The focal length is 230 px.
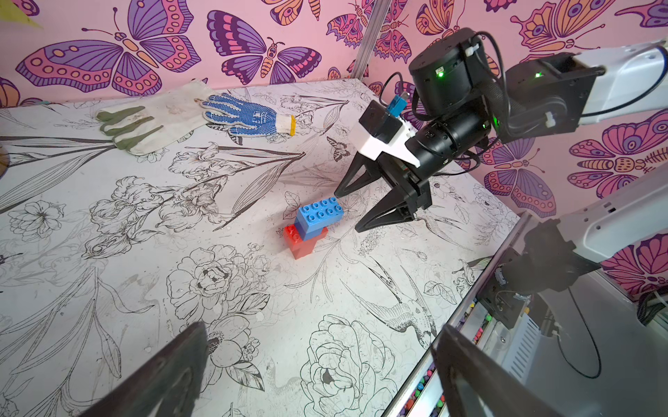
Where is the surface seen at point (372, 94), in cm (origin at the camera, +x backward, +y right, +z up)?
(-87.0, 18.0, 38.3)

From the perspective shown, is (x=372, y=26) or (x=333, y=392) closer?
(x=333, y=392)

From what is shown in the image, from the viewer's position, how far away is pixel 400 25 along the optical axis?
0.783 metres

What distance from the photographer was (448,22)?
2.225 feet

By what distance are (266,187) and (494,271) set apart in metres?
0.497

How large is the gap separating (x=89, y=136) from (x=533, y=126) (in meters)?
0.666

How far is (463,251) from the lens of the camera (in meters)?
0.511

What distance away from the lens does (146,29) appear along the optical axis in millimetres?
479

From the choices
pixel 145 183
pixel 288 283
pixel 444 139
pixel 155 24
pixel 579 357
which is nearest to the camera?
pixel 444 139

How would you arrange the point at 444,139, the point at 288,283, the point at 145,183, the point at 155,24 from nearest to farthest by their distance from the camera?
1. the point at 444,139
2. the point at 288,283
3. the point at 145,183
4. the point at 155,24

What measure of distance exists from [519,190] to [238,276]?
77.5 centimetres

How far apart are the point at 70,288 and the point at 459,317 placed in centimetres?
56.8

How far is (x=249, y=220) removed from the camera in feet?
1.338

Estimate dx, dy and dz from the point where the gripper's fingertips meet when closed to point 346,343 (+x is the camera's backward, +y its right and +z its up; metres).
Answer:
(-0.239, 0.033, -0.137)

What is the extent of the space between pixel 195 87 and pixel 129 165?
267 mm

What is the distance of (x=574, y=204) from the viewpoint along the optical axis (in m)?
0.595

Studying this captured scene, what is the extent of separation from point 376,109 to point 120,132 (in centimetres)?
47.2

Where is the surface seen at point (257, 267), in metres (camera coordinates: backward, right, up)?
(-0.363, -0.102, -0.093)

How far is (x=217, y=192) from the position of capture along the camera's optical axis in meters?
0.424

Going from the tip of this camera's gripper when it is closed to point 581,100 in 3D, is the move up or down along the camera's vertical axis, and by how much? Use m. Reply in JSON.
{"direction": "up", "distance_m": 0.149}

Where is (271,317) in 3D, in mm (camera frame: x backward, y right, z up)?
(-327, -73, -148)

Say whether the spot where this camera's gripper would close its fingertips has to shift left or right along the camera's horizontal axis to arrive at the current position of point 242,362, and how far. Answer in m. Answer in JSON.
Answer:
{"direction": "left", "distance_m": 0.100}

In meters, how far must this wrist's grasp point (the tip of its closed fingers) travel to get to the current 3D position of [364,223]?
0.222

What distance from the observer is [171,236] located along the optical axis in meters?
0.355

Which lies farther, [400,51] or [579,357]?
[400,51]

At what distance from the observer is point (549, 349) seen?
0.416m

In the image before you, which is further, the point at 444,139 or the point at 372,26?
the point at 372,26
